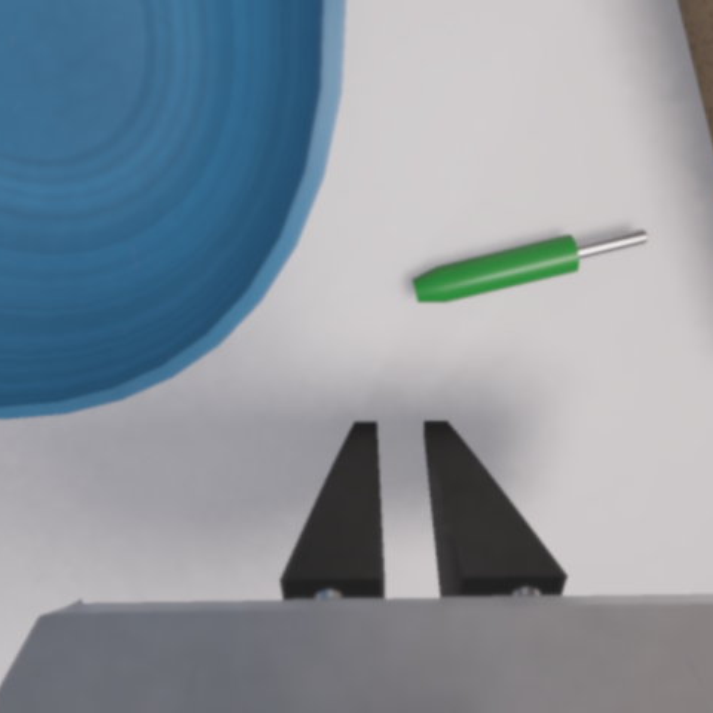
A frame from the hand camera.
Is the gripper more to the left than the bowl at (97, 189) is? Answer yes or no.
no

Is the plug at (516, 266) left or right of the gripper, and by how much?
27 mm right

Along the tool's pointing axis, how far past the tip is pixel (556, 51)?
6 mm

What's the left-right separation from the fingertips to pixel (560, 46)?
32 mm right

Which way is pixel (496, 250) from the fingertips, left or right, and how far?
24 mm right

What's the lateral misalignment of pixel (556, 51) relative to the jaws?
31 mm right

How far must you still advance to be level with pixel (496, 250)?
5 mm

